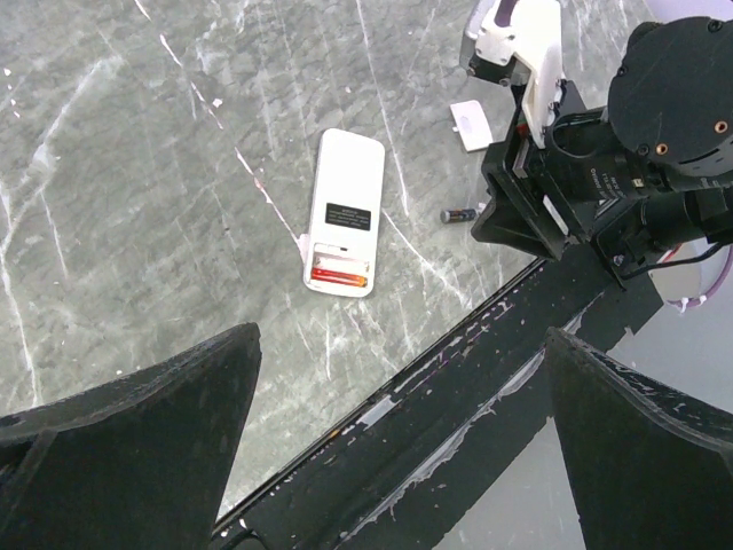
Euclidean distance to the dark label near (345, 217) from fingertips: 25 cm
